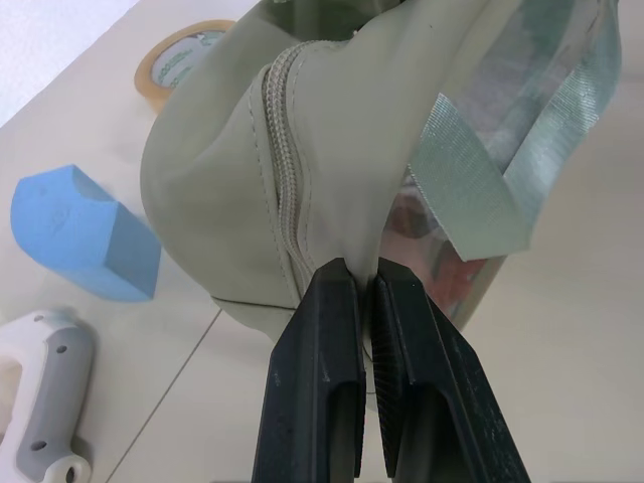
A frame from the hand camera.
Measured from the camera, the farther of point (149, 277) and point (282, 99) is point (149, 277).
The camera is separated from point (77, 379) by 23.9 centimeters.
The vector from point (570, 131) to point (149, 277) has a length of 25.3 centimeters.
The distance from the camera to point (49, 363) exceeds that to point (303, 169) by 13.6 centimeters.
